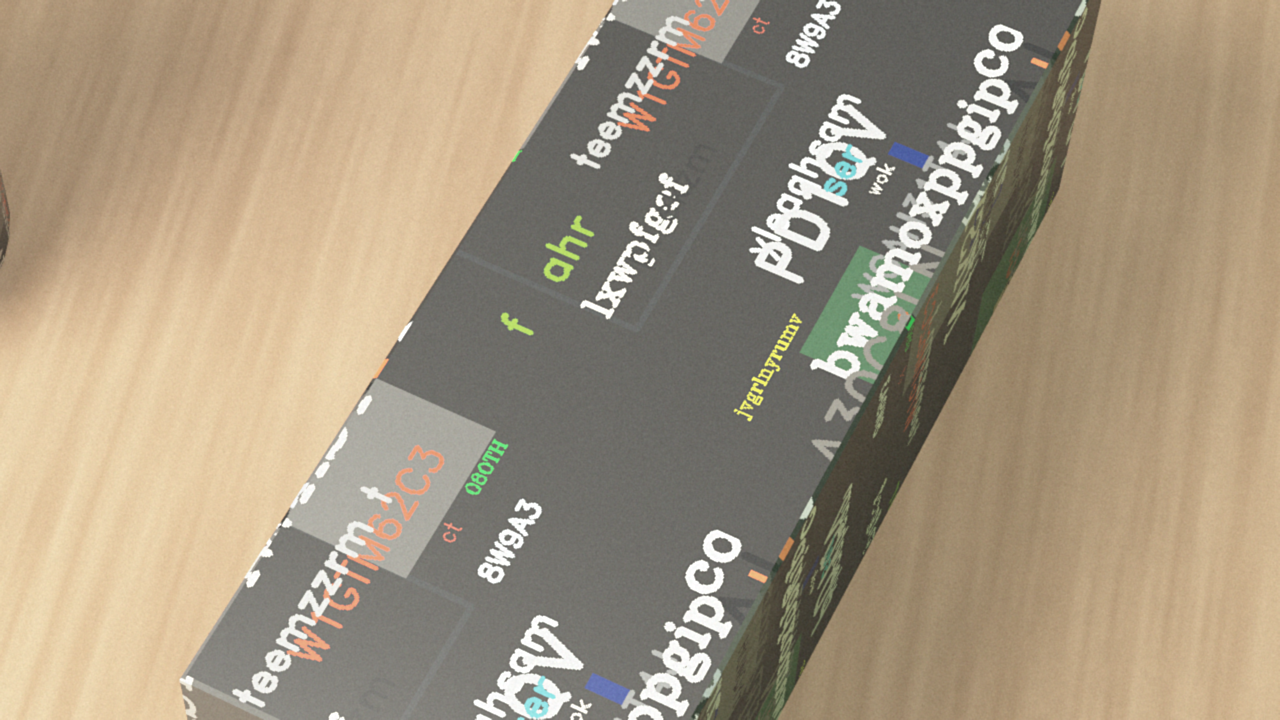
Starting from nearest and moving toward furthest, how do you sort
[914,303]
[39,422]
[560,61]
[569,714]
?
[569,714] < [914,303] < [39,422] < [560,61]

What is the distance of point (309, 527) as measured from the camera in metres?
0.54

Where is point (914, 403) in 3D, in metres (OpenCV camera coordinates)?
(0.048, 0.008, 0.601)

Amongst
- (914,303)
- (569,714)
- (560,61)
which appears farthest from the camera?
(560,61)

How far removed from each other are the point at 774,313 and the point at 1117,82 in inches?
5.73

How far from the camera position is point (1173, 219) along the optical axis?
26.06 inches

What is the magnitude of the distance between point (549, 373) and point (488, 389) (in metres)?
0.01

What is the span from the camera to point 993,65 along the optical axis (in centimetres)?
59.1

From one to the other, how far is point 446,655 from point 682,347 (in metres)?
0.07

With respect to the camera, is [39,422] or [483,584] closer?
[483,584]

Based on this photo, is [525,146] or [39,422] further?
[39,422]

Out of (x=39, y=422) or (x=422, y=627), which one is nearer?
(x=422, y=627)

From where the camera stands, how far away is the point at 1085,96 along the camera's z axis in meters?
0.68

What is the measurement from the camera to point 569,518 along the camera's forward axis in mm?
541

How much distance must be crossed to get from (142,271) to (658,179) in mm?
123

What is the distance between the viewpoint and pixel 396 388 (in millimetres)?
553

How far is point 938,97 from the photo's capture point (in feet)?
1.93

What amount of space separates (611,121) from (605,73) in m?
0.01

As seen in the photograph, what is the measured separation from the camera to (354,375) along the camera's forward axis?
63.9cm

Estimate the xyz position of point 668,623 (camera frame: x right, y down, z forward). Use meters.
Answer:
(0.004, 0.041, 0.531)

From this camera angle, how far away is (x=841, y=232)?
57.1cm

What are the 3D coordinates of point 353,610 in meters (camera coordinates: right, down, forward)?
(-0.045, 0.039, 0.531)

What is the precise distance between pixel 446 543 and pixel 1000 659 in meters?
0.12
